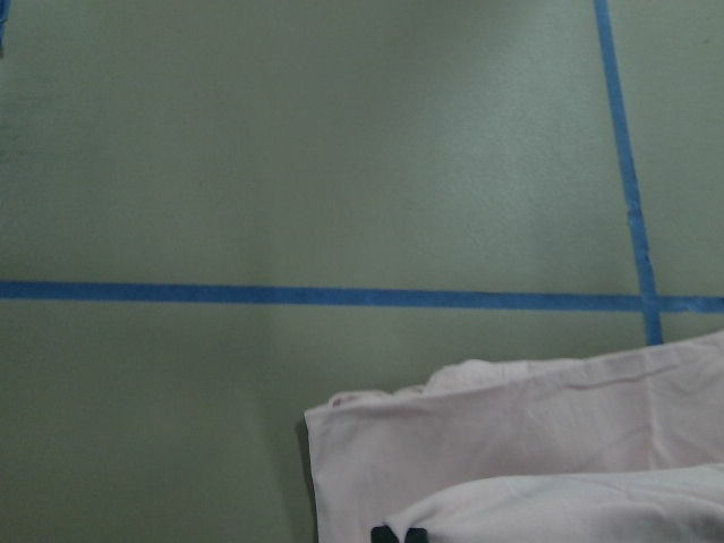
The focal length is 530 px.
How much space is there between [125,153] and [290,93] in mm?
108

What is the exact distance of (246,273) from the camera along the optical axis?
303mm

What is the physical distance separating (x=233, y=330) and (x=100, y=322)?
73 mm

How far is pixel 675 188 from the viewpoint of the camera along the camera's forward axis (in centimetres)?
33.7

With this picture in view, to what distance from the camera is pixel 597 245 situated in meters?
0.323

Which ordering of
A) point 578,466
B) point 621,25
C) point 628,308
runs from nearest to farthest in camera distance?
point 578,466, point 628,308, point 621,25

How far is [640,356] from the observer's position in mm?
304

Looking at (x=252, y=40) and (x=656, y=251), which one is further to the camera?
(x=252, y=40)

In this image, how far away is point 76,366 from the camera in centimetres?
28.3

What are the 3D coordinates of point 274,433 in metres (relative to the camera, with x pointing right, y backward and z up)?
(-0.046, -0.281, -0.086)

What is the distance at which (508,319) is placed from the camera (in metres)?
0.306

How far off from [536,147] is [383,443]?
206 millimetres

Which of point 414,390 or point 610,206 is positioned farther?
point 610,206

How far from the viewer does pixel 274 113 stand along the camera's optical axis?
1.091ft

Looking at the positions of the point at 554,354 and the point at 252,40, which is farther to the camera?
the point at 252,40

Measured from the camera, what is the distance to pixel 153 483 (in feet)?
0.886

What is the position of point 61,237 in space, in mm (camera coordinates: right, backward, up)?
(-172, -303, 19)

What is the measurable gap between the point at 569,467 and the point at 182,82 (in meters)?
0.324

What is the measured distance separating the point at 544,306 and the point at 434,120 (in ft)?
0.443

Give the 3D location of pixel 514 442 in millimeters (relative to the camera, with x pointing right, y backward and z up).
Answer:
(83, -285, -93)

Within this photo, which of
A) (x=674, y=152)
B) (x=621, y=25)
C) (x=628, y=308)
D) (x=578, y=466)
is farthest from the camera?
(x=621, y=25)

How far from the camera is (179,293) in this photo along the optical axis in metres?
0.298

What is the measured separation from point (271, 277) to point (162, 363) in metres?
0.075
